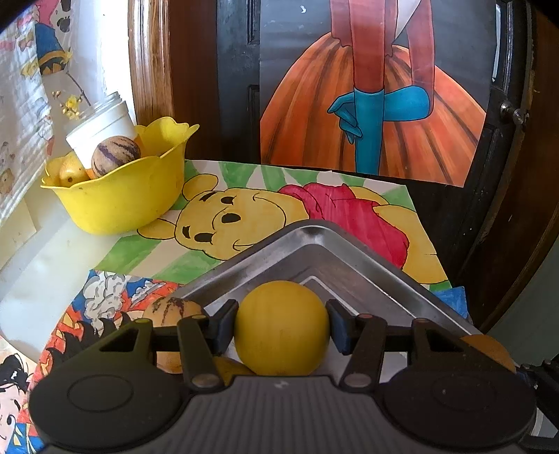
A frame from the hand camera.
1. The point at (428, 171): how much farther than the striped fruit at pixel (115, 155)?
417 millimetres
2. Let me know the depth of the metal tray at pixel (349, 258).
229 millimetres
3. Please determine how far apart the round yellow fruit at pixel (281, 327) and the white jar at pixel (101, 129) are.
260 millimetres
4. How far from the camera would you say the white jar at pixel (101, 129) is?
203 millimetres
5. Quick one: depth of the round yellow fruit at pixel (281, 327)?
114 millimetres
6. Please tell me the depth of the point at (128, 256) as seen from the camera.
253 millimetres
